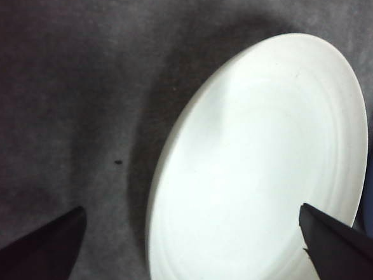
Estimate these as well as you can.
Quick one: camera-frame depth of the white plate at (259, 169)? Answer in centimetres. The distance between the lens and the white plate at (259, 169) is 20.5 centimetres.
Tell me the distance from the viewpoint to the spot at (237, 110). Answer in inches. The estimated depth of the spot at (237, 110) from the camera is 7.1 inches.
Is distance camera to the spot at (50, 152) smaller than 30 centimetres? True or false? True.
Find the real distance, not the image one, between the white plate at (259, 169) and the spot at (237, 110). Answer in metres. In the real scene, the white plate at (259, 169) and the spot at (237, 110) are separated by 0.051 metres, point to point.
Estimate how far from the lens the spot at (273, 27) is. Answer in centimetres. The depth of the spot at (273, 27) is 19.4 centimetres.
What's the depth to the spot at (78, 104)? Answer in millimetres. The spot at (78, 104) lies at roughly 132 millimetres from the camera.
